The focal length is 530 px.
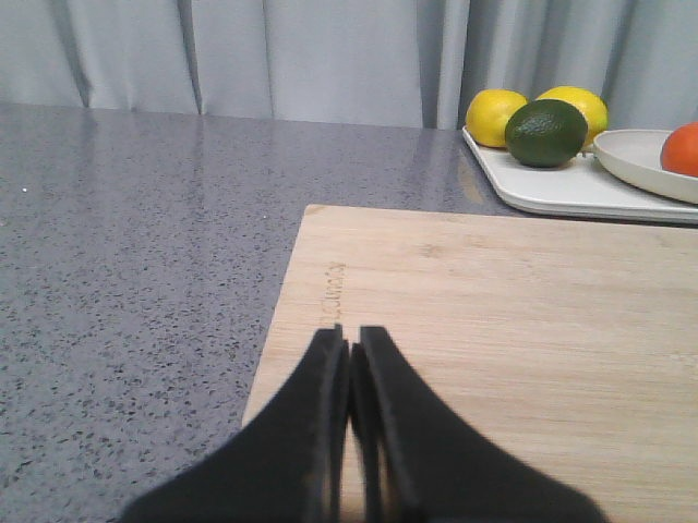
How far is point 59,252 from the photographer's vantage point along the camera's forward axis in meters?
0.327

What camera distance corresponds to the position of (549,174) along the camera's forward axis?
0.513 m

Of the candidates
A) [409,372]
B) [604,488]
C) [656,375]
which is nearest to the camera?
[409,372]

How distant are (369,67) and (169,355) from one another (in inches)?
19.59

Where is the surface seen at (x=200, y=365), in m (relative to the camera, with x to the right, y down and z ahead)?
(-0.066, 0.056, 0.235)

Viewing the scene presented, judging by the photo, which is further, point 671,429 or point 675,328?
point 675,328

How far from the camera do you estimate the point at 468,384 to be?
0.216 metres

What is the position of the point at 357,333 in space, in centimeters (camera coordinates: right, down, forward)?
(0.3, 4.4, 24.2)

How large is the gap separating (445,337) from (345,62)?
48.4cm

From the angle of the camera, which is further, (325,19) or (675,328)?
(325,19)

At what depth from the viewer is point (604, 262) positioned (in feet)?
1.055

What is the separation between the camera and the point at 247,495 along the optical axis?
0.060m

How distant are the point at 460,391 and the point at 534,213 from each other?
25.2 cm

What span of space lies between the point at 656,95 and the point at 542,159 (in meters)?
0.288

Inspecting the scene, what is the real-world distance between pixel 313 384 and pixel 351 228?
25.2cm

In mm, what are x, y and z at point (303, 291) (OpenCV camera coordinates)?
(-24, 28, 272)

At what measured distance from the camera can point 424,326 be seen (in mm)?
252

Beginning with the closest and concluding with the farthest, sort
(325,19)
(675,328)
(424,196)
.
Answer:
(675,328) → (424,196) → (325,19)

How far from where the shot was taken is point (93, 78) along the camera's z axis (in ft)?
2.152

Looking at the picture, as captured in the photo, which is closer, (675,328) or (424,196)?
(675,328)

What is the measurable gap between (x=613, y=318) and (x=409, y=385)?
0.693 ft

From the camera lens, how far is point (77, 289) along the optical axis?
288mm

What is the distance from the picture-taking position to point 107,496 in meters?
0.174
